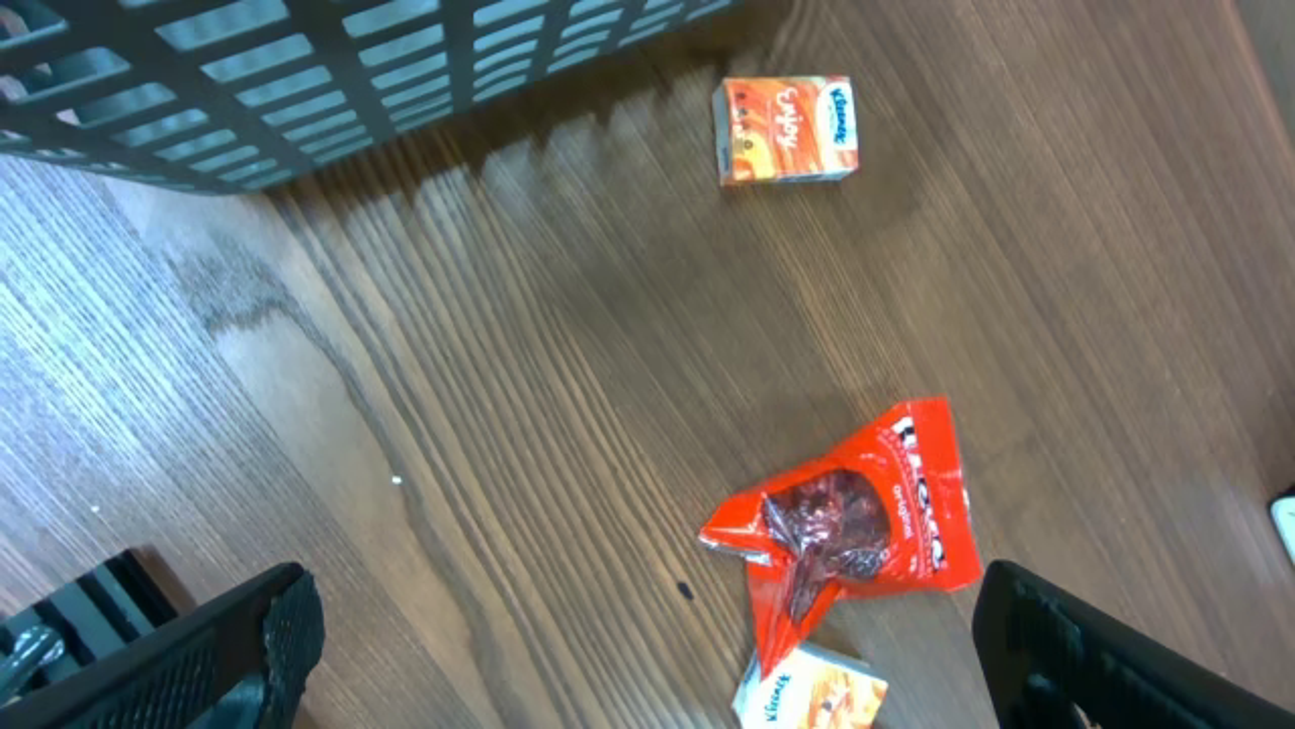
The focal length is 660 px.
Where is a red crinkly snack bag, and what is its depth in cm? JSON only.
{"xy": [852, 527], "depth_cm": 34.2}
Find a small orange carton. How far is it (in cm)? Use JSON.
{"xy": [784, 118], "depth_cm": 34.7}
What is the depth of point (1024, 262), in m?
0.411
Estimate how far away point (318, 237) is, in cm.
32.7
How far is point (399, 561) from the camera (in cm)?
33.8
